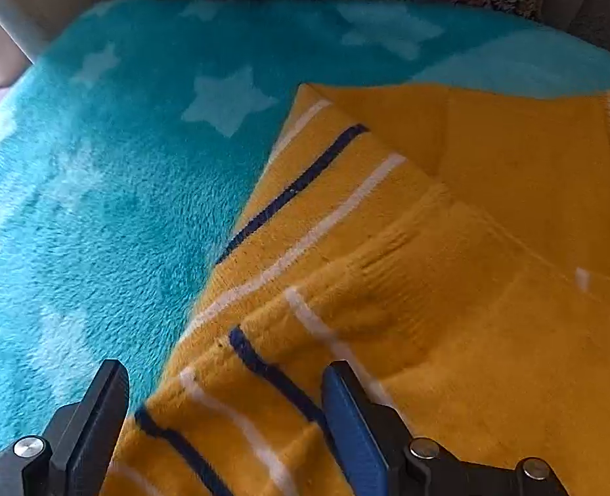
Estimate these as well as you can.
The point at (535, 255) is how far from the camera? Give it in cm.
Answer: approx. 13cm
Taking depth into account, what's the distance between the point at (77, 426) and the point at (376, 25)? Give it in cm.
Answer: approx. 23cm
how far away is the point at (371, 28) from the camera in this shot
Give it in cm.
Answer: approx. 20cm
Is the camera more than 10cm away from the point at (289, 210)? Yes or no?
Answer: yes
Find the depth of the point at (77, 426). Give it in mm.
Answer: approx. 73mm
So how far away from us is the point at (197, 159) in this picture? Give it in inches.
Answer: approx. 8in
